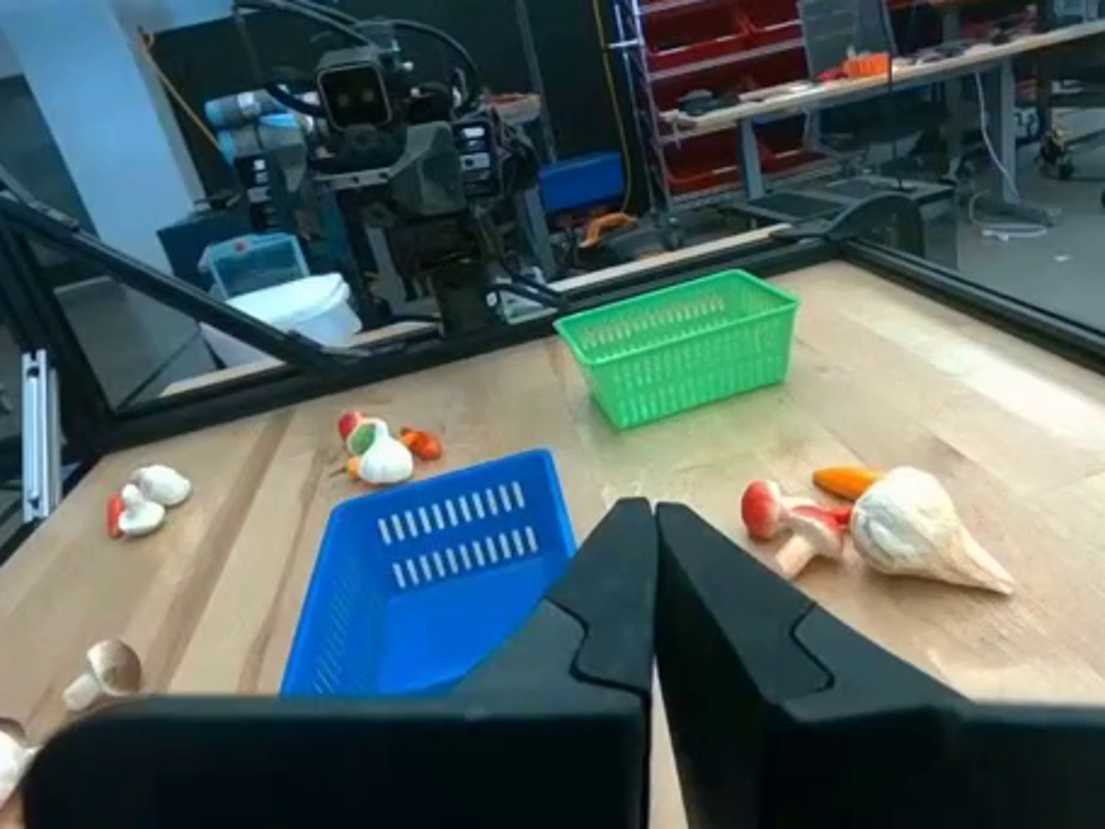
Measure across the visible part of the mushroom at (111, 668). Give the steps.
Actual size ≈ 3.1 cm
Edges: (73, 682), (138, 660)
Size in the image = sqrt((138 - 73)^2 + (682 - 660)^2) = 69 px
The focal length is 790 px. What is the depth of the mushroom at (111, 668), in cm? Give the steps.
Distance from the camera = focal length * actual size / size in the image = 790 * 3.1 / 69 = 35.5 cm
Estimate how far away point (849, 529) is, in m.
0.346
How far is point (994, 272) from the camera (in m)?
2.872
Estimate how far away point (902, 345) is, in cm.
55.9
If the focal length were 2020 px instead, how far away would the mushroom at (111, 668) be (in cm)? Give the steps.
Distance from the camera = focal length * actual size / size in the image = 2020 * 3.1 / 69 = 90.8 cm
